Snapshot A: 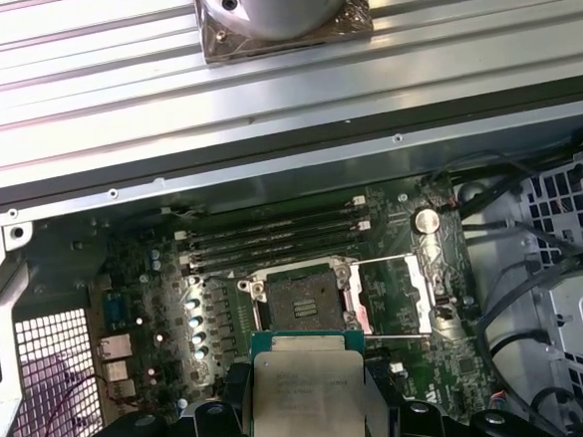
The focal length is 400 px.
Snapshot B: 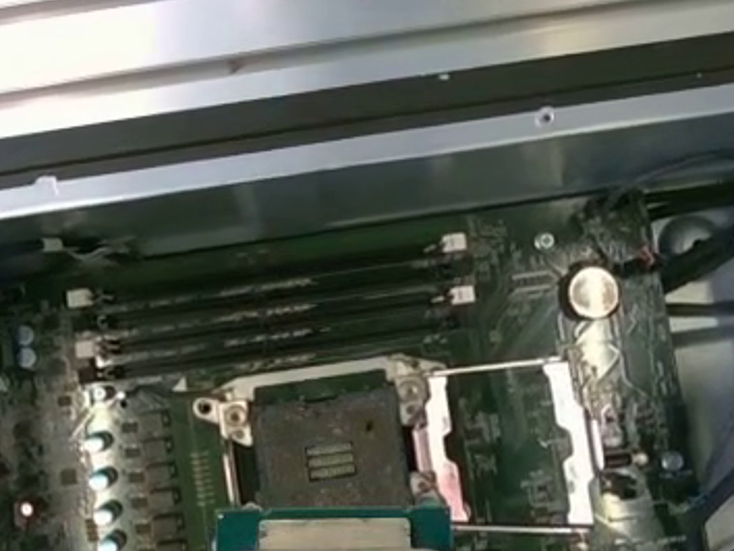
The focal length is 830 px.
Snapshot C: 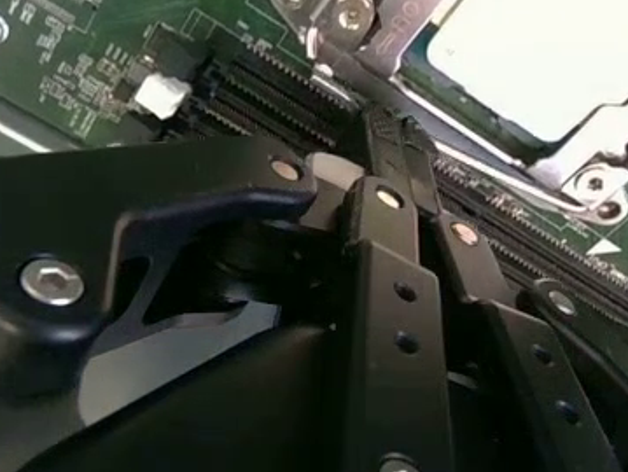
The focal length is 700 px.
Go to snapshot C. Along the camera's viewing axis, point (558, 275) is 18.1cm out.
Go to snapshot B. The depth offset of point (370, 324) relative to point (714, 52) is 13.5cm.
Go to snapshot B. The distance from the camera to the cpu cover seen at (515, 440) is 33.5cm.
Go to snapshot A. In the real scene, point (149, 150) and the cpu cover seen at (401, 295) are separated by 25.9cm, point to point.
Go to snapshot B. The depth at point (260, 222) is 30.9cm.
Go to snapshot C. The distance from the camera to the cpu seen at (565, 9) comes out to 13.3cm.
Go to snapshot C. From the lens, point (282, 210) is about 10.6cm away.
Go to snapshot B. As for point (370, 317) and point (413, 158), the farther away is point (370, 317).
